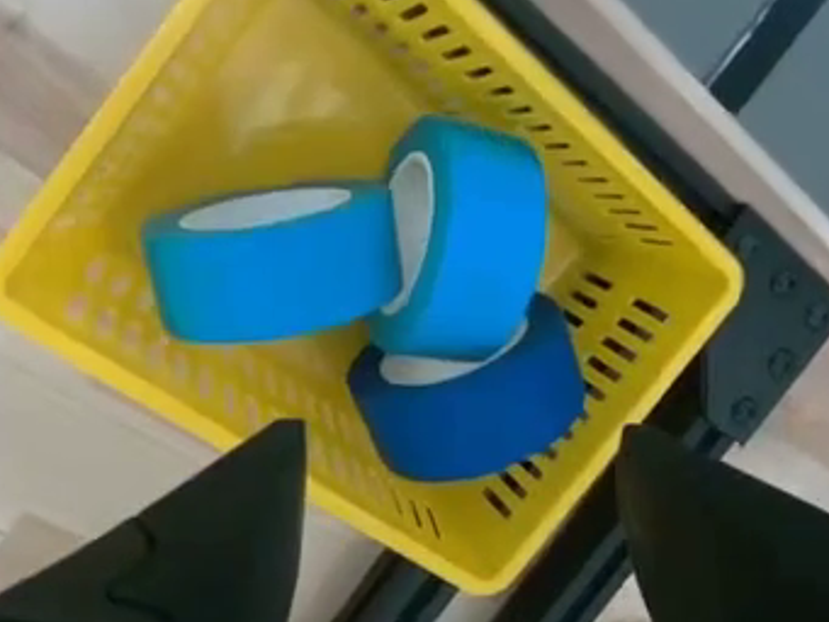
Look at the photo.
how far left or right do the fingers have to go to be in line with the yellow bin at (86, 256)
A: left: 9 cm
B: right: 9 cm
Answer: A
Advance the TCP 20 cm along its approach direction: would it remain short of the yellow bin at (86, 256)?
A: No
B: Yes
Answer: A
